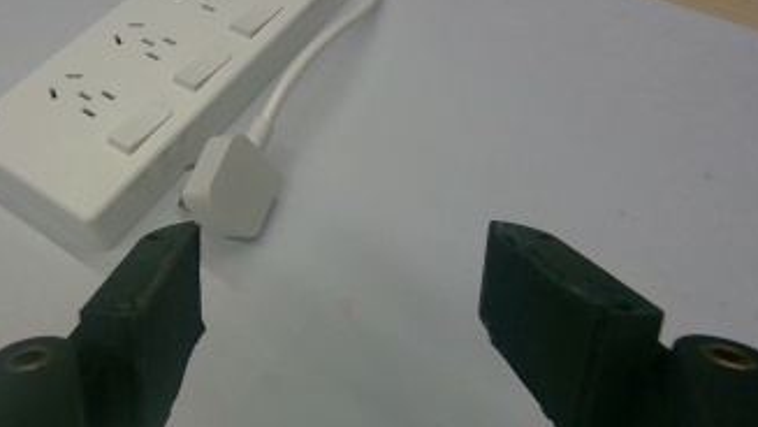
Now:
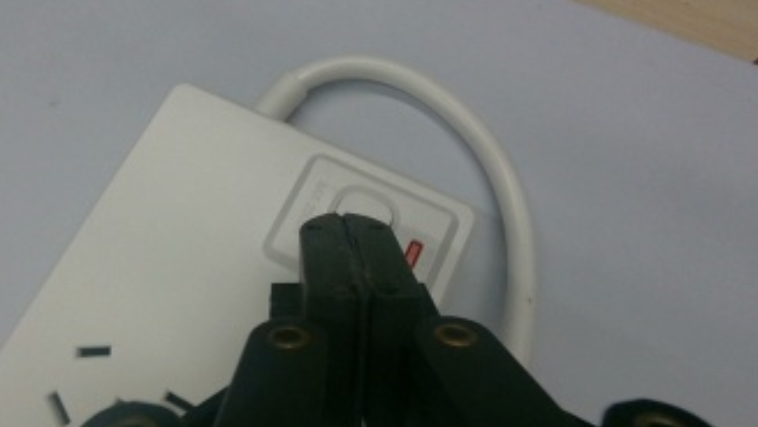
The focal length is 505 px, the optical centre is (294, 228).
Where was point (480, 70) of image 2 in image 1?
out of view
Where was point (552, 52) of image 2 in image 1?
out of view
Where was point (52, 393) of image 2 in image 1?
out of view
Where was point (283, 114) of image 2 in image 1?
out of view
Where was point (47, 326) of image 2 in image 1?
out of view
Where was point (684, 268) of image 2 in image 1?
[453, 10]
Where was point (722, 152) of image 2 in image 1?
out of view
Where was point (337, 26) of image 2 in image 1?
out of view
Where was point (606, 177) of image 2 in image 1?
out of view
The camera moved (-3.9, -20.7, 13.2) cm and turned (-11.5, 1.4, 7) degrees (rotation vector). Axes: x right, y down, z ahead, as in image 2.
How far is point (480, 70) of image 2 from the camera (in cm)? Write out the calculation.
In image 1: out of view, so can't triangulate
Depth by eye ≈ 15.7 cm
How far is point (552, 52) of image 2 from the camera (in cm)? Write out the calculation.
In image 1: out of view, so can't triangulate
Depth by eye ≈ 15.8 cm
